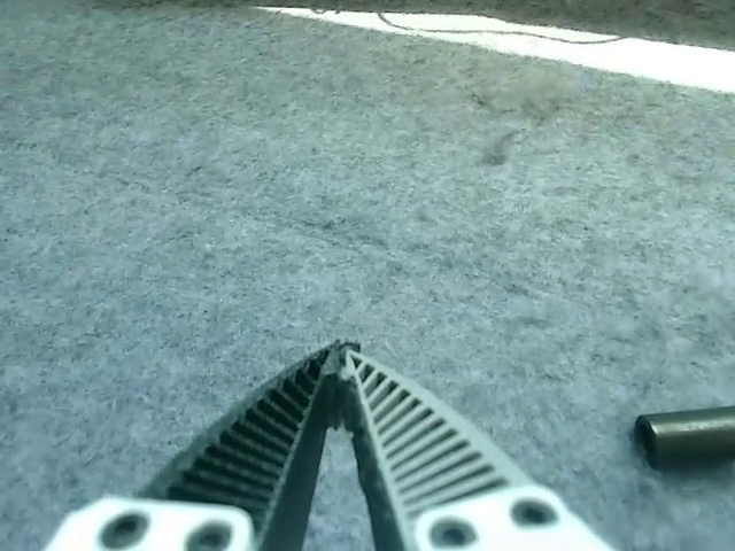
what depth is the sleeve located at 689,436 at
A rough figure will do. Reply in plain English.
That's 17 centimetres.
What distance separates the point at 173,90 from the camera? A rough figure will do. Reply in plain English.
Approximately 33 centimetres.
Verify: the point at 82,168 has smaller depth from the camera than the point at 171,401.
No
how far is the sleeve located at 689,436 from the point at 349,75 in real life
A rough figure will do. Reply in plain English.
Around 26 centimetres.
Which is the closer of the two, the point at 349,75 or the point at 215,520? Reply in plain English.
That's the point at 215,520.
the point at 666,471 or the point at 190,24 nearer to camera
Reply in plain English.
Closer: the point at 666,471
